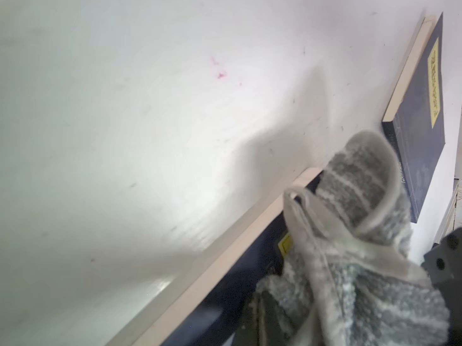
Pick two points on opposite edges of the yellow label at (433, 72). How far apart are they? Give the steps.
Actual size: about 8.9 cm
Edges: (432, 46), (435, 122)
Size in pixels = sqrt((435 - 432)^2 + (122 - 46)^2) = 76 px
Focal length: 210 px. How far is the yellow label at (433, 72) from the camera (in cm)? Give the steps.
Distance = focal length * actual size / size in pixels = 210 * 8.9 / 76 = 24.6 cm
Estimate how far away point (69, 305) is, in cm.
6.4
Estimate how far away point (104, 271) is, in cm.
6.9
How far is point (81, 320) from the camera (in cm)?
6.7
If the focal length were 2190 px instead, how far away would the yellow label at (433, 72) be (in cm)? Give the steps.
Distance = focal length * actual size / size in pixels = 2190 * 8.9 / 76 = 256.5 cm
